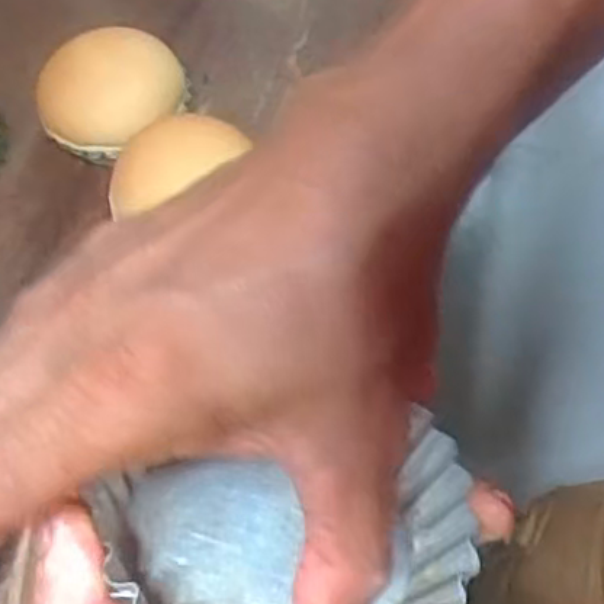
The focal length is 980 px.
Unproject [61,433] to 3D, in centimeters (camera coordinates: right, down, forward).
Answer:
(-5.0, 2.7, 20.4)

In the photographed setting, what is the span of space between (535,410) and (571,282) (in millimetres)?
193

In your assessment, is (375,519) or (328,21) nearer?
(375,519)

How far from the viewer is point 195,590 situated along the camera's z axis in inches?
10.11

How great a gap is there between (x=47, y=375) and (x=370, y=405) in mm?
73

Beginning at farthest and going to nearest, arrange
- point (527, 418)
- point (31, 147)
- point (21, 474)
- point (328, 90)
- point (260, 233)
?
point (527, 418) > point (31, 147) > point (328, 90) > point (260, 233) > point (21, 474)

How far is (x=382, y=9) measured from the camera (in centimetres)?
71.0

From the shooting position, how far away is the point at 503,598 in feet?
2.474

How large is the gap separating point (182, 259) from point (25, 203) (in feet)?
1.479

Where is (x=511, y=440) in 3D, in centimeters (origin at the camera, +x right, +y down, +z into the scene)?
(27.2, 18.0, 126.6)

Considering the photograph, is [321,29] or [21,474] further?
[321,29]

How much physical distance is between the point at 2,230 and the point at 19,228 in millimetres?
11

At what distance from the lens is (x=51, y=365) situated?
217 millimetres

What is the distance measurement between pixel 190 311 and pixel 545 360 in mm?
1156

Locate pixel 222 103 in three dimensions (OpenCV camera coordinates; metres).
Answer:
(-0.054, -0.136, 0.672)

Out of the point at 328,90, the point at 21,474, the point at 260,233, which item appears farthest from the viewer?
the point at 328,90

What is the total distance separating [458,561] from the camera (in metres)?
0.252

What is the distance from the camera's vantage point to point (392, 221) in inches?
8.95

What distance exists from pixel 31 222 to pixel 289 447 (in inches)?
18.04

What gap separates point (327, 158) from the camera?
0.768 ft

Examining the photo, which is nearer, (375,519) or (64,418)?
(64,418)

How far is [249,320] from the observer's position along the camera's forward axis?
8.46 inches

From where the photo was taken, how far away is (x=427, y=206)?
0.761ft
